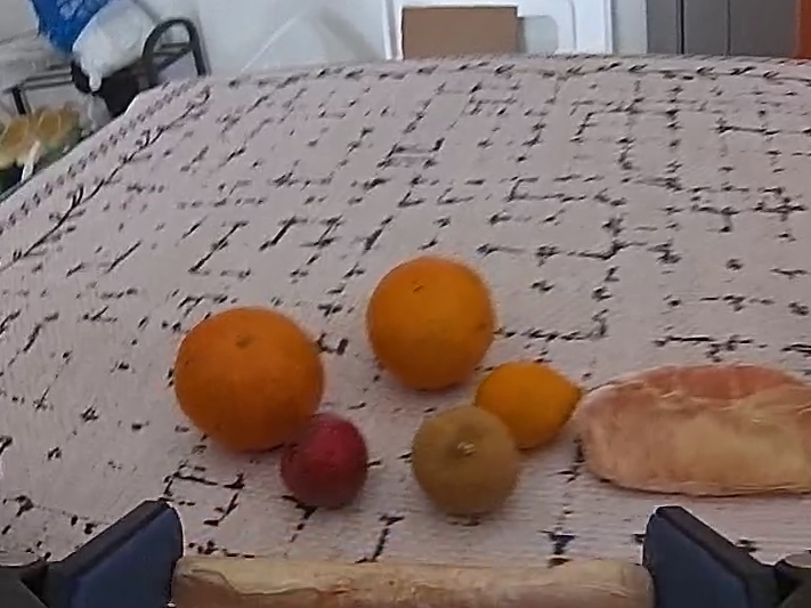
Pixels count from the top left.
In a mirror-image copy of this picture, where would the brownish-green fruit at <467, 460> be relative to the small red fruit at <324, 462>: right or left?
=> left
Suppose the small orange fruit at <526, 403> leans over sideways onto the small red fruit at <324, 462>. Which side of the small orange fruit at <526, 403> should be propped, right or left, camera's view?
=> left
